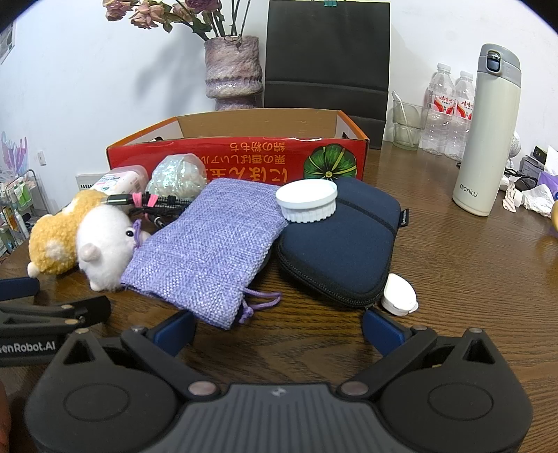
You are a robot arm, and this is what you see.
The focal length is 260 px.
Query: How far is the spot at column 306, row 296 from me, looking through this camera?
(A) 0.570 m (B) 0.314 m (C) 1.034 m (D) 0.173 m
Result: D
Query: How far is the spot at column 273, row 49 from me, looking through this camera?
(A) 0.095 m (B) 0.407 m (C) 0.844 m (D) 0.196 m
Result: B
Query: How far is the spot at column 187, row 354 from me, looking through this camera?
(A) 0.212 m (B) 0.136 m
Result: B
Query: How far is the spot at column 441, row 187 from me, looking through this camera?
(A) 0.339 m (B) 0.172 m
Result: A
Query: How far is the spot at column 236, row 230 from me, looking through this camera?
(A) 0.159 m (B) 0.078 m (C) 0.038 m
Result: A
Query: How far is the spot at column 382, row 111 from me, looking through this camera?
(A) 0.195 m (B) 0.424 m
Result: B
